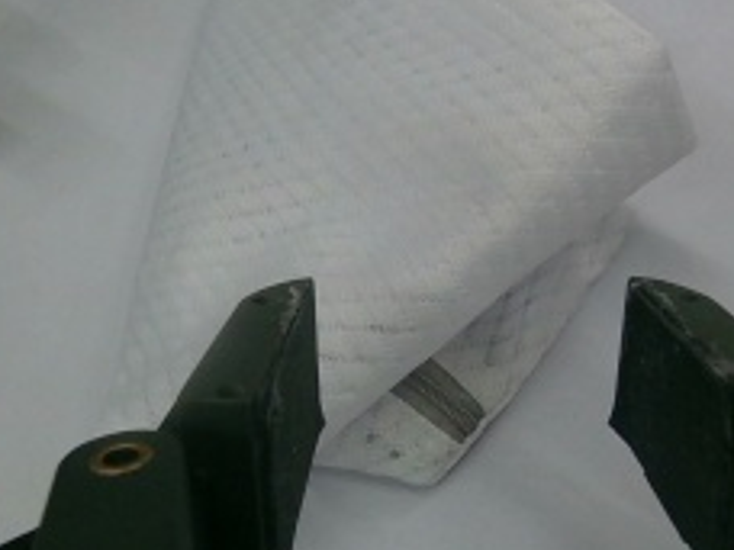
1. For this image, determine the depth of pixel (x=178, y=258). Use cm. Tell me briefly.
Along the camera's viewing axis, pixel (x=178, y=258) is 17.9 cm out.
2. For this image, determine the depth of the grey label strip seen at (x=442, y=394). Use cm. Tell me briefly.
Along the camera's viewing axis, the grey label strip seen at (x=442, y=394) is 16.1 cm out.
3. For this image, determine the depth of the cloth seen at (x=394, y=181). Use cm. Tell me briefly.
Along the camera's viewing axis, the cloth seen at (x=394, y=181) is 15.5 cm out.
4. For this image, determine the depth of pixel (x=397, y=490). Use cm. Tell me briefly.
Along the camera's viewing axis, pixel (x=397, y=490) is 16.1 cm out.
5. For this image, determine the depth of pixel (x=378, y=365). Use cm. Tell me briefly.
Along the camera's viewing axis, pixel (x=378, y=365) is 14.1 cm out.
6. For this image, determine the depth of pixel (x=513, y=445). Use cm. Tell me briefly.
Along the camera's viewing axis, pixel (x=513, y=445) is 15.8 cm out.
